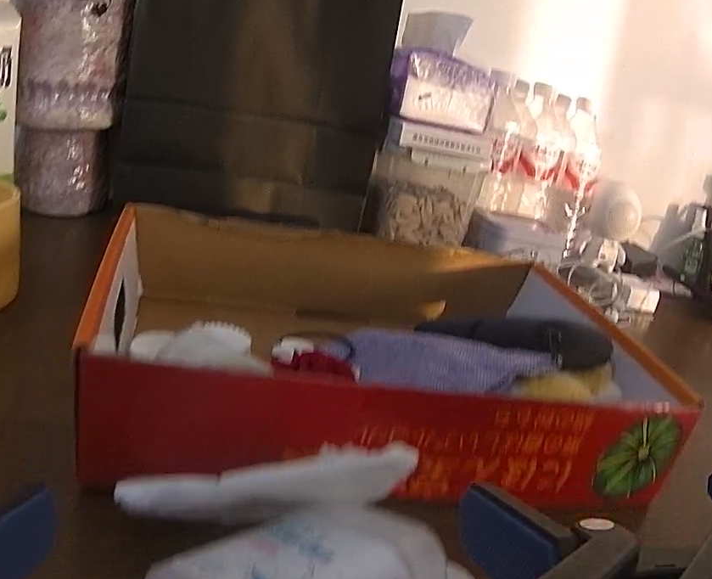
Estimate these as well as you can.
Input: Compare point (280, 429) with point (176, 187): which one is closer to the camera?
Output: point (280, 429)
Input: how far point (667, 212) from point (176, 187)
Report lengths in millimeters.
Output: 710
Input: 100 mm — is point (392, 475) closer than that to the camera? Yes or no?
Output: No
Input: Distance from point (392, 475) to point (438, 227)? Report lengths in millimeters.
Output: 485
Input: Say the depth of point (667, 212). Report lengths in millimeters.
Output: 884
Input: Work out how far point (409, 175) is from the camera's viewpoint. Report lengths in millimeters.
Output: 652
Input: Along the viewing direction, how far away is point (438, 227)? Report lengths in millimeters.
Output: 679
